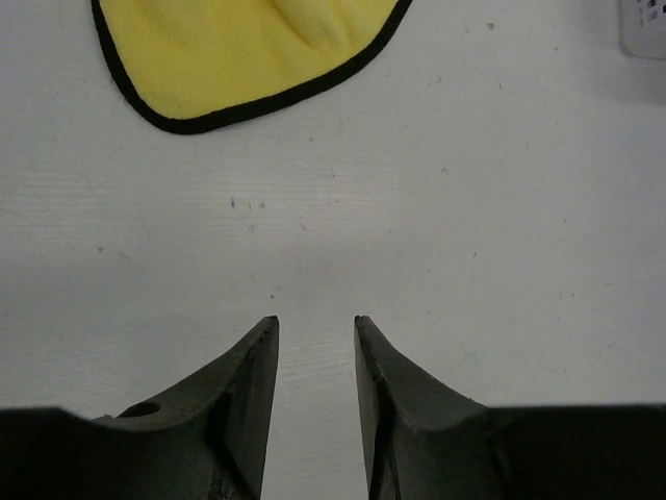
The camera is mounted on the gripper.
Must the end effector translate rightward to align with the flat yellow dark-edged towel seen at (250, 47)?
Answer:
no
What is the projected distance from the fingertips to the flat yellow dark-edged towel seen at (250, 47) along the approach direction in cm?
Answer:
18.0 centimeters
